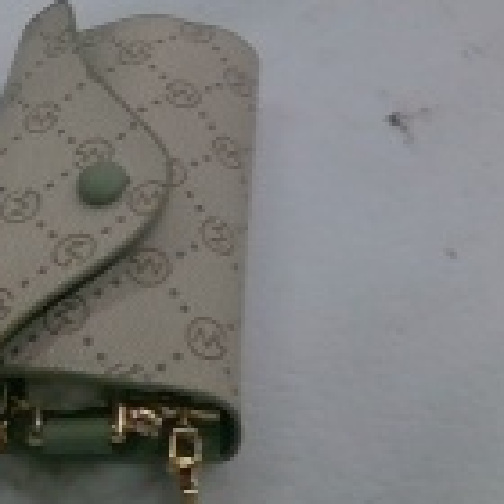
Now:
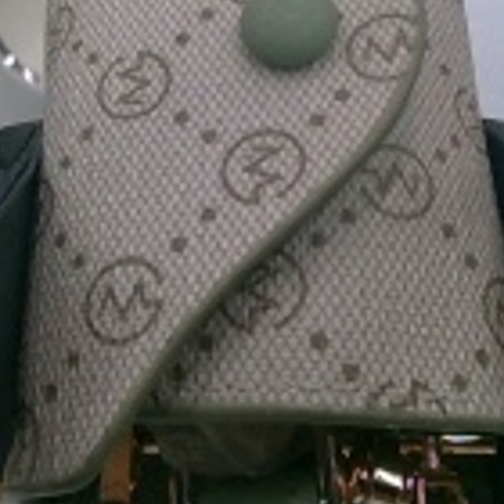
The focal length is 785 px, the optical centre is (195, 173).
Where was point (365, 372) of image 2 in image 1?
moved
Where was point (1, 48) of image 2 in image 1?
out of view
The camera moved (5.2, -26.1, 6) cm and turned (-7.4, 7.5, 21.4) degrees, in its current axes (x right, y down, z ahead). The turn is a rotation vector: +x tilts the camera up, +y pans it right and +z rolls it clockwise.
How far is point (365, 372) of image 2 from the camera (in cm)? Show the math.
Match in image 1: it moved, so can't triangulate
Depth by eye ~ 7.8 cm
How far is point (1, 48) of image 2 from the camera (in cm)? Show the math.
Match in image 1: out of view, so can't triangulate
Depth by eye ~ 18.7 cm
